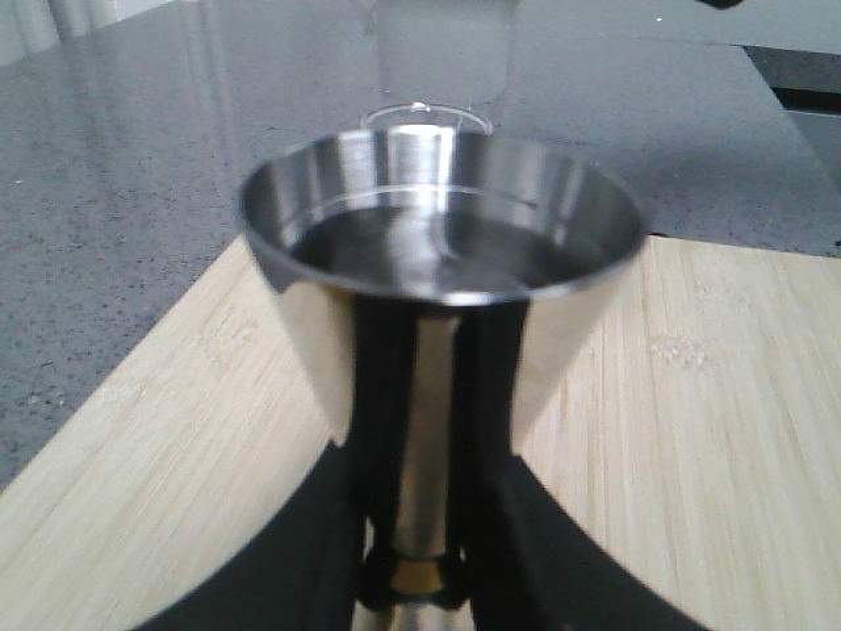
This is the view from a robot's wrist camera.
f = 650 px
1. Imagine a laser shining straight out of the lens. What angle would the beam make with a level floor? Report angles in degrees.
37
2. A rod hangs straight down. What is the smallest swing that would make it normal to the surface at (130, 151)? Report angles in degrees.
0
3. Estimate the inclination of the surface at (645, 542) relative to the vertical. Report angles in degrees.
89
